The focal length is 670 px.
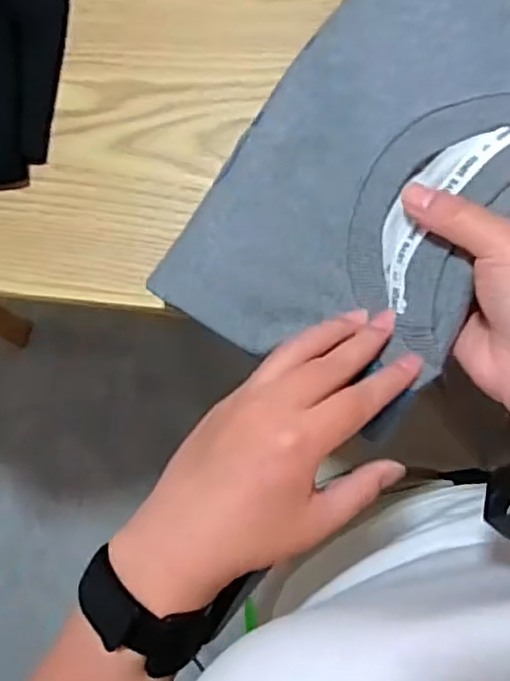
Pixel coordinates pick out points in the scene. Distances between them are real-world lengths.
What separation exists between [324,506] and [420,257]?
129 mm

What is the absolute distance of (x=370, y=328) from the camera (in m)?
0.336

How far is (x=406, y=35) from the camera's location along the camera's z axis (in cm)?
33.4

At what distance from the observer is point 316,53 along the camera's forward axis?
0.353 metres

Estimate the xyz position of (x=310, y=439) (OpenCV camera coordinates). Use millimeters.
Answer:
(25, 44, 292)

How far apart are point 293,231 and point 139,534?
16.7 cm

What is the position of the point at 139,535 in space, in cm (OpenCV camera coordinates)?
(-5.3, 9.1, 31.4)

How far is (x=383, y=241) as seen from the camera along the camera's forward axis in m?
0.336

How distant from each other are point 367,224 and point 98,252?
162 mm

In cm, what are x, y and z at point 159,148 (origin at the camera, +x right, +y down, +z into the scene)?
(-5.5, -11.2, 41.3)

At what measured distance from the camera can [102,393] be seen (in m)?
1.173

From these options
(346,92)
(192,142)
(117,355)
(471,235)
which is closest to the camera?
(471,235)

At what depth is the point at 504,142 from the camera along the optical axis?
31.2 centimetres

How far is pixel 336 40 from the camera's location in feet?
1.147

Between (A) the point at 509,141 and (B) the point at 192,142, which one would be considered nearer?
(A) the point at 509,141

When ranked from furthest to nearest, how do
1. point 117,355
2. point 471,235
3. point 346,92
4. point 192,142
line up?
point 117,355
point 192,142
point 346,92
point 471,235

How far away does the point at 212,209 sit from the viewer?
35.5 centimetres

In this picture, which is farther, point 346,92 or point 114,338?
point 114,338

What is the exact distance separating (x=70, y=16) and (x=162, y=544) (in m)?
0.321

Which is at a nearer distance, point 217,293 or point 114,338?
point 217,293

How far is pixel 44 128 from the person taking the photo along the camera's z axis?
1.392ft

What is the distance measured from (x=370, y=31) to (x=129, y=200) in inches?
6.41

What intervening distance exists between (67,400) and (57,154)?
81.4 cm
